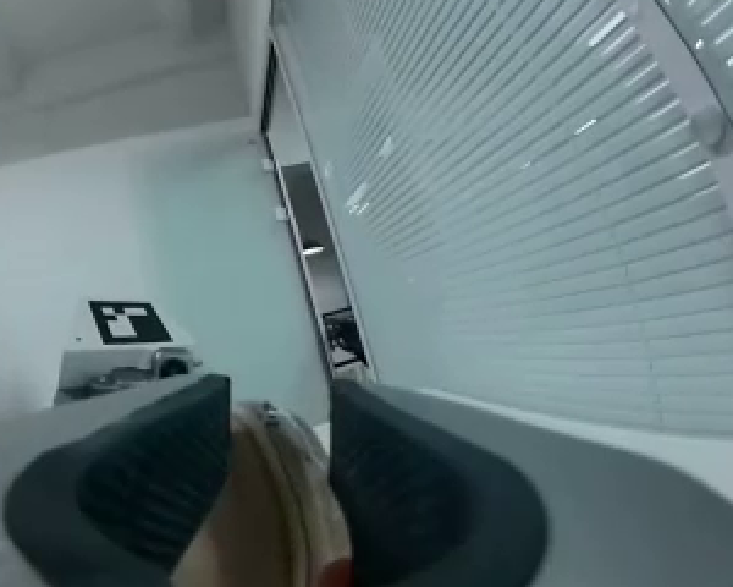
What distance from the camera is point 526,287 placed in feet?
1.885

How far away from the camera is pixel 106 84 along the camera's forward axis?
1968 mm

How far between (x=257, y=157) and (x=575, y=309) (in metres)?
2.160

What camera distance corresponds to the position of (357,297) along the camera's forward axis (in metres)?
1.290

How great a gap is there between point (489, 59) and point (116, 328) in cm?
57.0

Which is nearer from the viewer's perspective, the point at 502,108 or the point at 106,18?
the point at 502,108

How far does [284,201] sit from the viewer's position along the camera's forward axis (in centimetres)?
221.2

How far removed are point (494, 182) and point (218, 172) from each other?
2017 millimetres

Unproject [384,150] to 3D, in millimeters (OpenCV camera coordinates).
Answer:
(53, -335, 841)

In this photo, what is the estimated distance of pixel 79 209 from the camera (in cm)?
181.8

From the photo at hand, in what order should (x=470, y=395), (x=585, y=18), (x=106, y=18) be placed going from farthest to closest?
(x=106, y=18), (x=470, y=395), (x=585, y=18)

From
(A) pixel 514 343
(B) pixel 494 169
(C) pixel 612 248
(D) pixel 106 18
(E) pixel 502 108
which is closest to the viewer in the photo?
(C) pixel 612 248

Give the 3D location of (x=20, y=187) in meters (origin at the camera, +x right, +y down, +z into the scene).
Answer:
(-2.263, -0.582, 1.685)

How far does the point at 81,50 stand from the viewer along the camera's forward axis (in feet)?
6.316

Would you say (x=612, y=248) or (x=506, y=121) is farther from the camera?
(x=506, y=121)

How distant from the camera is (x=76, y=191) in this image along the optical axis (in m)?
1.817

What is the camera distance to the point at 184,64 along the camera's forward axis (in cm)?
217.0

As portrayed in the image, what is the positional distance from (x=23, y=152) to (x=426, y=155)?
278.0 centimetres

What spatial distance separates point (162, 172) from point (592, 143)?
232.3cm

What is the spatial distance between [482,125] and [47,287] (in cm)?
242.1

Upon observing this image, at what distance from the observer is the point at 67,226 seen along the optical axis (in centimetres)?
178.6

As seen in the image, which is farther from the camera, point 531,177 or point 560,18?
point 531,177

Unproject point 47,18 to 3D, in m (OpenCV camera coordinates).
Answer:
(-2.231, -1.874, 1.483)
